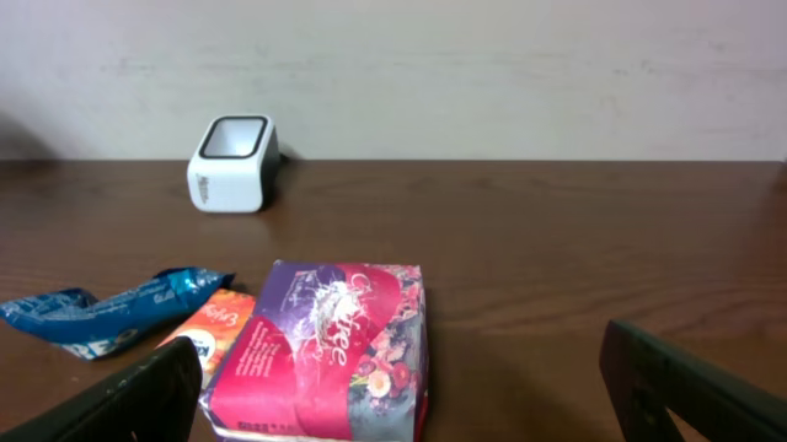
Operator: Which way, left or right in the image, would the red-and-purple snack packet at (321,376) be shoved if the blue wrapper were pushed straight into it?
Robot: right
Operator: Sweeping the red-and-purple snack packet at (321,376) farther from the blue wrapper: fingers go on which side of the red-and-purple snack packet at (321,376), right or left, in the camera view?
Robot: left
